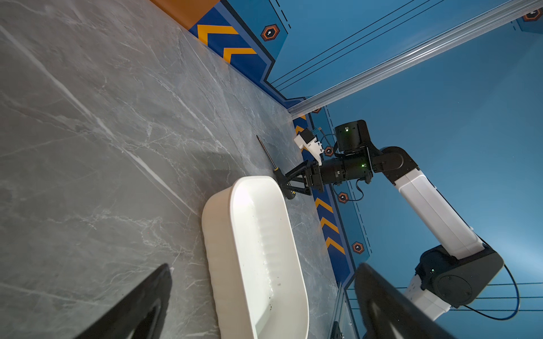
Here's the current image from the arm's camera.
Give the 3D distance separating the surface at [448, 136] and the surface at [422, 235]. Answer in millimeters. approx. 348mm
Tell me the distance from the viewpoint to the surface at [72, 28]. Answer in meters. approx. 0.191m
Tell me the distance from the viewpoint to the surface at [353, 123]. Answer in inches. approx. 17.7in
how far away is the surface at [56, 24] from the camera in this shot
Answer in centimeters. approx. 18.0cm
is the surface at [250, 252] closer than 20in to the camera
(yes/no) yes
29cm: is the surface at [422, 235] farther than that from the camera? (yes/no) yes
